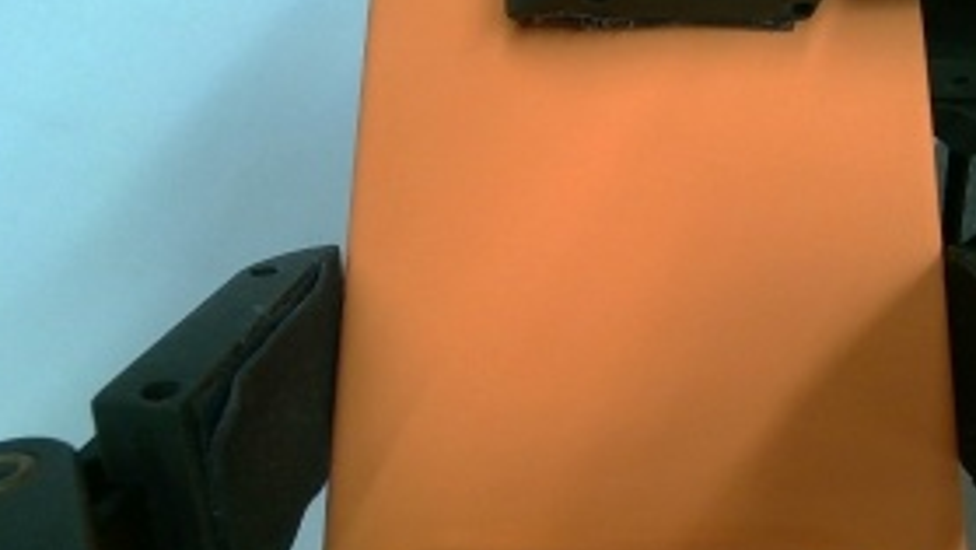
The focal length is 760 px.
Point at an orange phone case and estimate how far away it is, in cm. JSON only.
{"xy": [645, 446], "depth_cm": 8.5}
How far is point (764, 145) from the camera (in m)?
0.09
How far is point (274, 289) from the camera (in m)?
0.08
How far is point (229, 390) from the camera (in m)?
0.07
